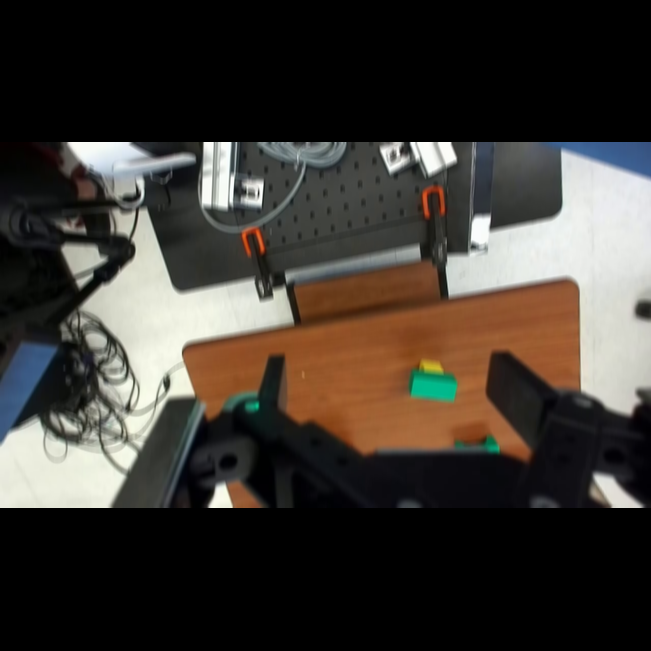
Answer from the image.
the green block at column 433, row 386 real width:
3.6 cm
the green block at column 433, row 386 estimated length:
6.4 cm
